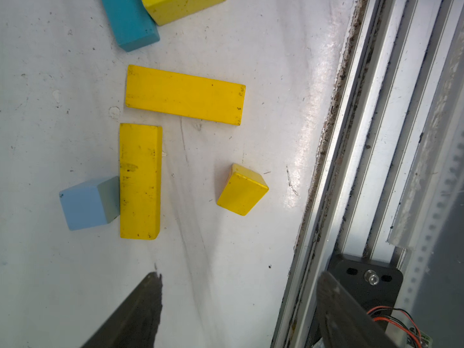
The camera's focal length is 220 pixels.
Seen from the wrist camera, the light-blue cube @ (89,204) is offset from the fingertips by 0.106 meters to the left.
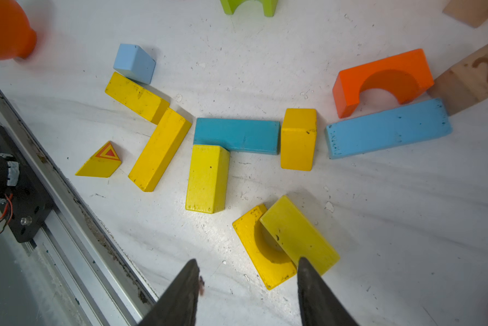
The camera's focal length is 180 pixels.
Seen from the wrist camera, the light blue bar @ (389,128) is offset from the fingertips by 0.117 meters to the right.
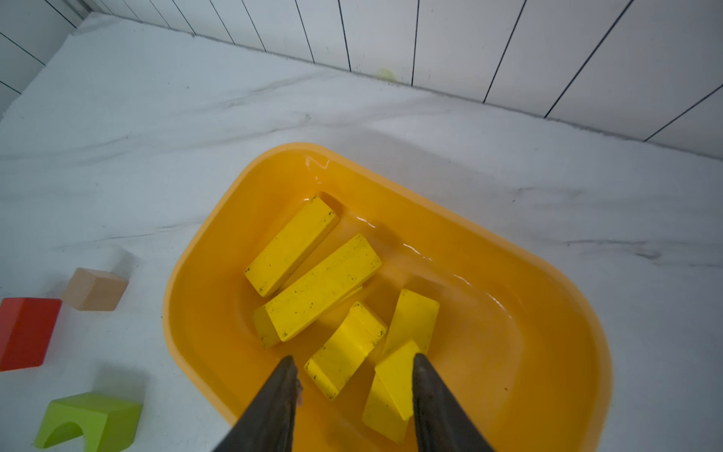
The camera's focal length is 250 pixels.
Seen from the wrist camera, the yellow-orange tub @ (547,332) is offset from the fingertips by 0.120 meters to the right.
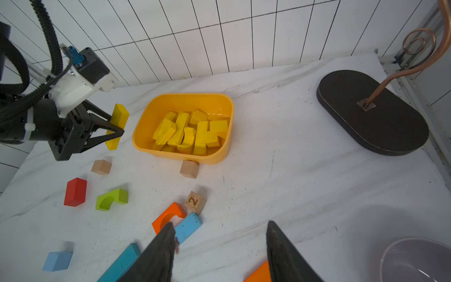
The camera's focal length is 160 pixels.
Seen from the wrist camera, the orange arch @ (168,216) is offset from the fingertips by 0.107 meters to the left.
